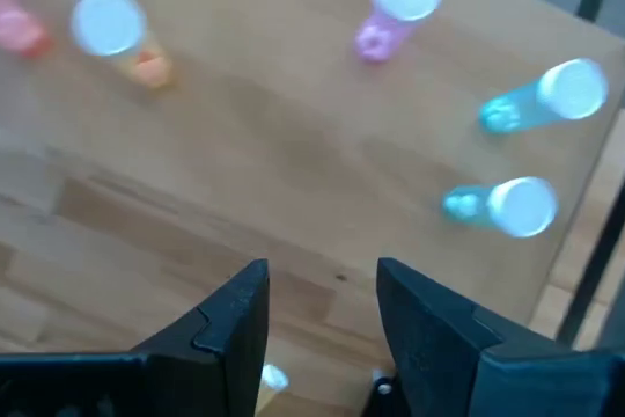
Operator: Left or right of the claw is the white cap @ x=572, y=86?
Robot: My answer: right.
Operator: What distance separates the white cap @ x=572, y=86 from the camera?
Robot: Roughly 166 millimetres.
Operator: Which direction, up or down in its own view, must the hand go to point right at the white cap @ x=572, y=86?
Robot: Up, as the camera sees it.
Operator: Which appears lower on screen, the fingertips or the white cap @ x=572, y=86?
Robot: The fingertips are lower in the shot.
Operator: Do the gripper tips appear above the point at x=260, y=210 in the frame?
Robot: No.
